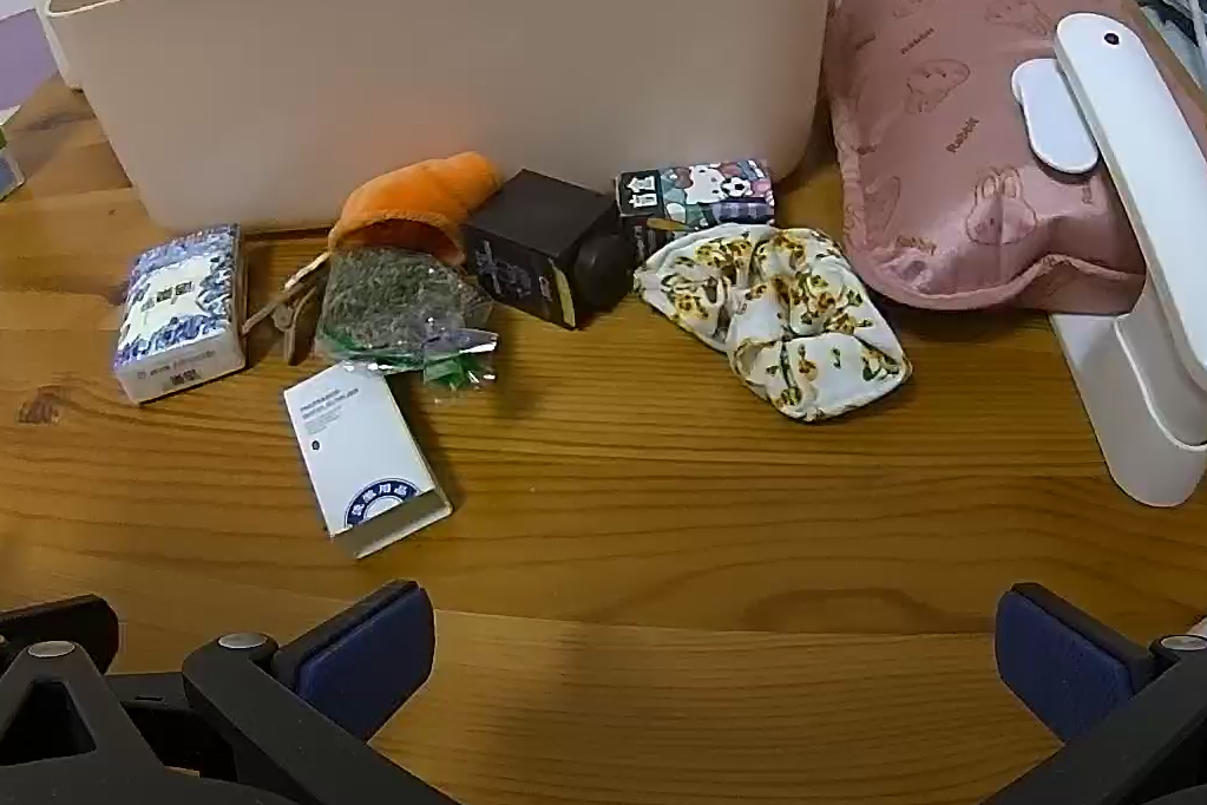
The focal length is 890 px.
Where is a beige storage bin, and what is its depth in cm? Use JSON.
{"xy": [450, 7], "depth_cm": 24.0}
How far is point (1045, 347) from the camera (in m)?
0.275
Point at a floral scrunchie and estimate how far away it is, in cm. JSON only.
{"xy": [780, 314], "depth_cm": 25.6}
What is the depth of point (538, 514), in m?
0.237
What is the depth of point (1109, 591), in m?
0.217
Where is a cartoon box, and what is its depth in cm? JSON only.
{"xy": [697, 190], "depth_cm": 29.0}
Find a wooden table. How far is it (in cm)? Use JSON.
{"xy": [733, 503], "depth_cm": 23.8}
